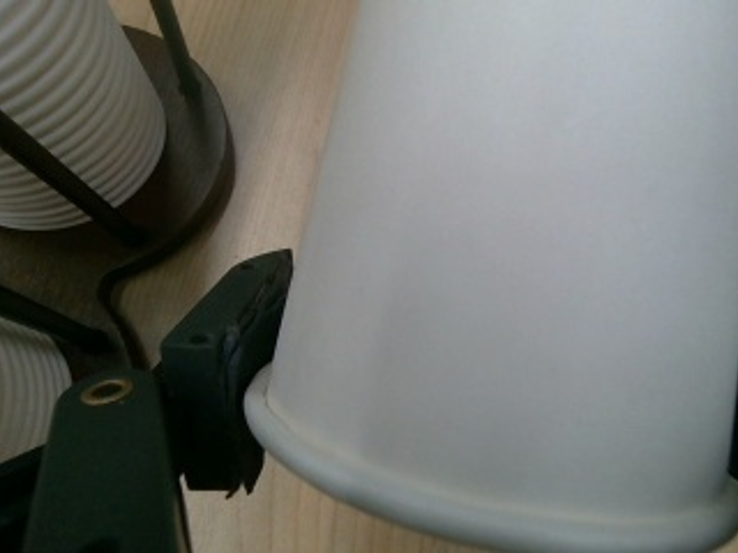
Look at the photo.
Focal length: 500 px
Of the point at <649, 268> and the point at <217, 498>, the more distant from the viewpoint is the point at <217, 498>.
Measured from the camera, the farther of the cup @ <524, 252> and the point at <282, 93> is the point at <282, 93>.
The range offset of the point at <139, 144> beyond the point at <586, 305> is 12.5 centimetres.
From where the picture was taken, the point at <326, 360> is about 6.2 centimetres away.
